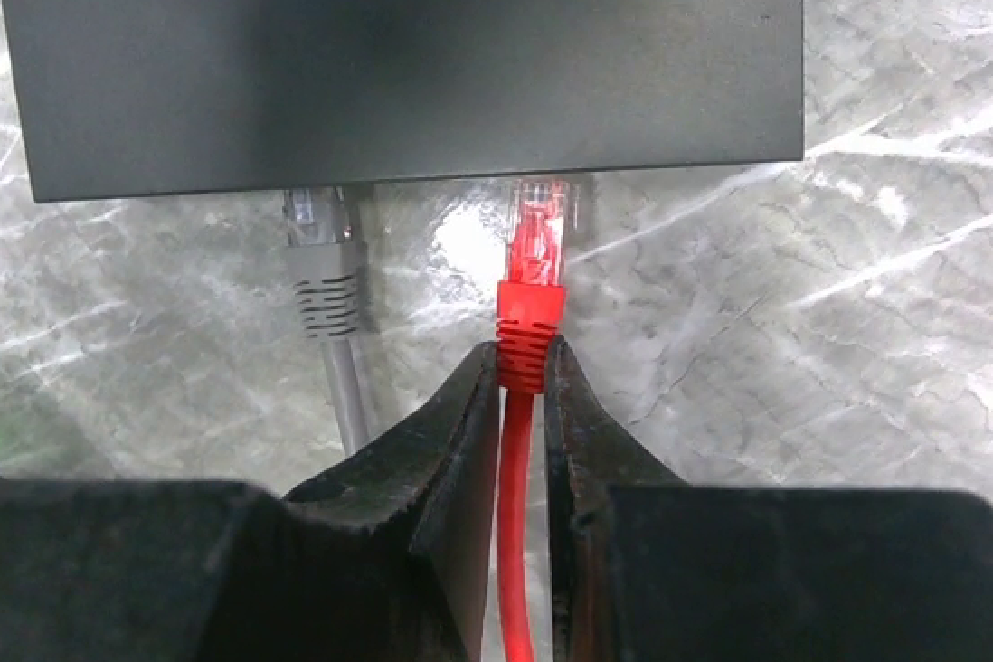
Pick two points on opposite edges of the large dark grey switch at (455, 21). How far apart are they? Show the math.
True size ≈ 15.8 cm
Endpoints: (8, 21), (800, 21)
Size in pixels = 800 − 8 = 792 px
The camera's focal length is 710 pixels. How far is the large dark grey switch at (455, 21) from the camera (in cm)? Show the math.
Depth = focal length × true size ÷ size in pixels = 710 × 15.8 ÷ 792 = 14.2 cm
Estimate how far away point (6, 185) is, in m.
0.179
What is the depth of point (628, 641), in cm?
3.0
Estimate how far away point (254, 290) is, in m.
0.175
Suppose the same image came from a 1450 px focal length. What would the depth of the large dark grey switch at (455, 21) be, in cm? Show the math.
Depth = focal length × true size ÷ size in pixels = 1450 × 15.8 ÷ 792 = 28.9 cm
